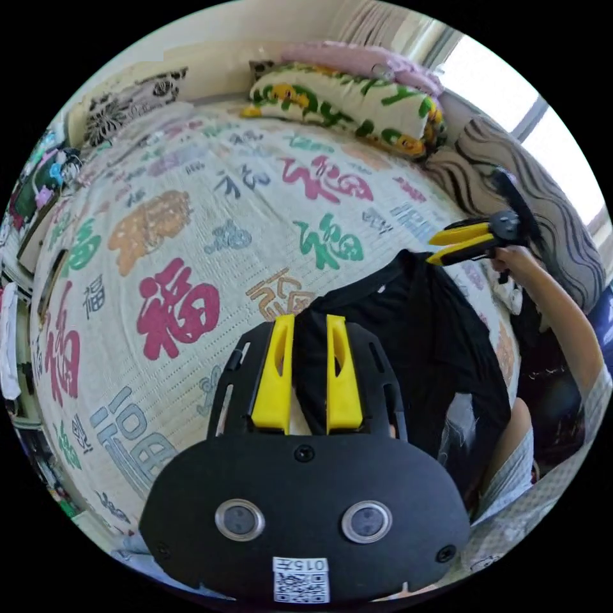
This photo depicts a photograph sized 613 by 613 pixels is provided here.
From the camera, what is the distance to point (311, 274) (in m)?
0.28

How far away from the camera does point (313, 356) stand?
0.24 m

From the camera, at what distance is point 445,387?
0.887ft

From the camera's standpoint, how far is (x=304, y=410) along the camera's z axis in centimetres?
21.9

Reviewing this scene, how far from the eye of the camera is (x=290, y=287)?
0.886ft

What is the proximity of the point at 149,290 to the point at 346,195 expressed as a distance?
0.46 metres

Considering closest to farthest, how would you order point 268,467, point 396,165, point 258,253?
point 268,467, point 258,253, point 396,165

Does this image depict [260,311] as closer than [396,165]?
Yes

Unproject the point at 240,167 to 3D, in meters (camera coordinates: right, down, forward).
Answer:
(-0.174, -0.370, 0.348)

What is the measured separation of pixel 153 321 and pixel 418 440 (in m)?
0.47

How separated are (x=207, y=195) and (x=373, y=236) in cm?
36.8

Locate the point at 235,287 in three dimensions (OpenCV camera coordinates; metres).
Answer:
(-0.109, -0.039, 0.253)

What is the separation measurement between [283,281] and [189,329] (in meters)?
0.16

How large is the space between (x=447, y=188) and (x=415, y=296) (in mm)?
886

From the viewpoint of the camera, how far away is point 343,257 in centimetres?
30.5

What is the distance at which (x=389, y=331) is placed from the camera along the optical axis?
0.27 metres

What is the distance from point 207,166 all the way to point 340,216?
0.39 m

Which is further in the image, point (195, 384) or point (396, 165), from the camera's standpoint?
point (396, 165)

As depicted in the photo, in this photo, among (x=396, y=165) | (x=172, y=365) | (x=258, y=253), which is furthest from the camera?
(x=396, y=165)

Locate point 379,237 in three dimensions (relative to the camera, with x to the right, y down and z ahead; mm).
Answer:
(152, -161, 349)

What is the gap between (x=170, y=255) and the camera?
0.25 metres

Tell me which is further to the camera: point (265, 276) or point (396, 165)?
point (396, 165)

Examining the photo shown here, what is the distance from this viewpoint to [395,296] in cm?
29.8
